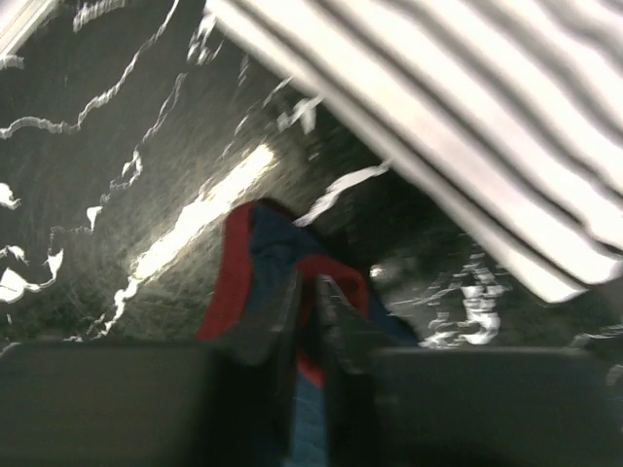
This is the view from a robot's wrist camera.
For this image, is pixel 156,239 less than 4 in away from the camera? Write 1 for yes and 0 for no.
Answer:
0
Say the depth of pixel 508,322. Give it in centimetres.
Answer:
approximately 18.6 cm
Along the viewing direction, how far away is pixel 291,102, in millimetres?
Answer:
approximately 171 mm
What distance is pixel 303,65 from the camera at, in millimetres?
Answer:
approximately 163 mm
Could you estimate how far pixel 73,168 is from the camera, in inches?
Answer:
approximately 7.2 in
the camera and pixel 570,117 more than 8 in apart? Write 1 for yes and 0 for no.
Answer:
0
